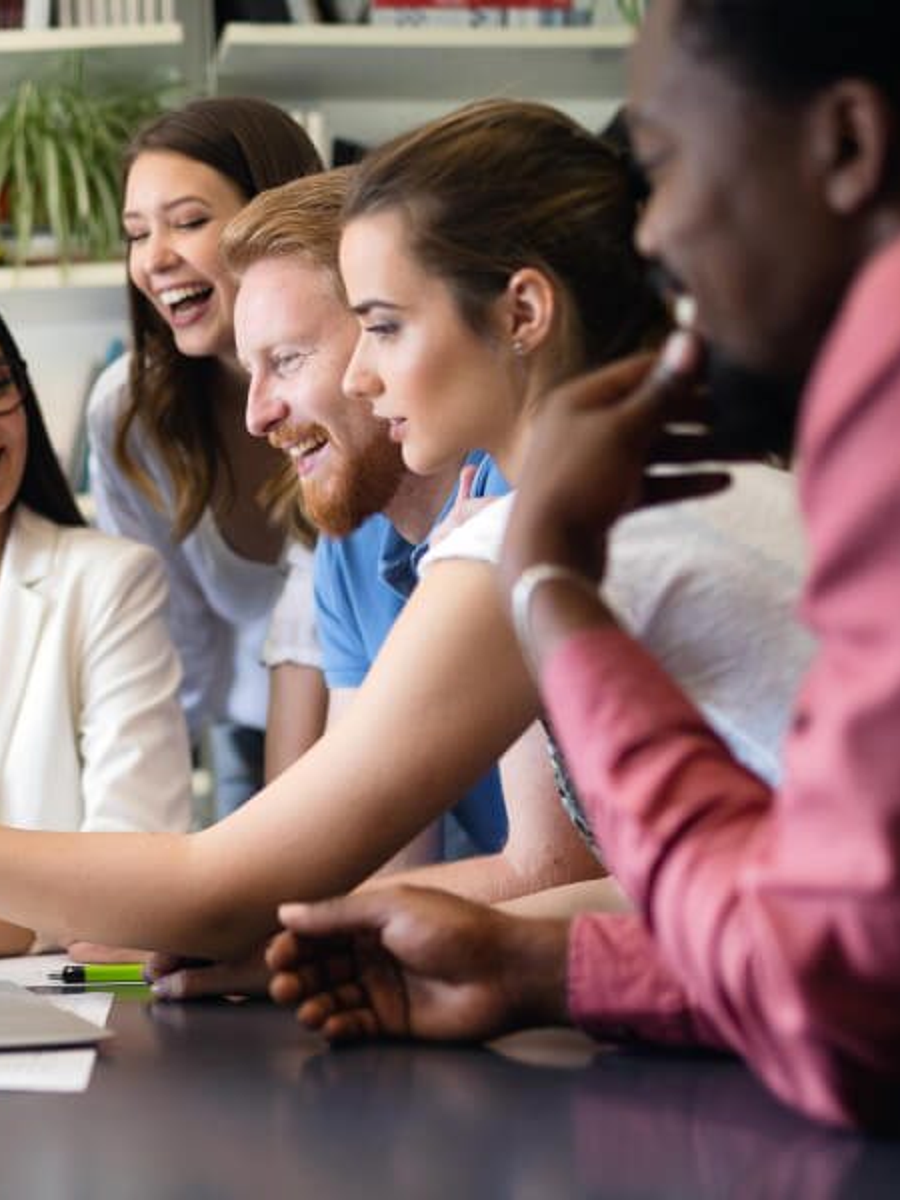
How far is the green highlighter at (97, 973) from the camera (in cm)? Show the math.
Opposite edges: (49, 976), (145, 975)
Actual span ≈ 7.1 cm
Span in the image = √((145 - 49)² + (976 - 975)²) = 96 px
Focal length ≈ 1700 px
Depth = focal length × actual span / span in the image = 1700 × 7.1 / 96 = 125.7 cm
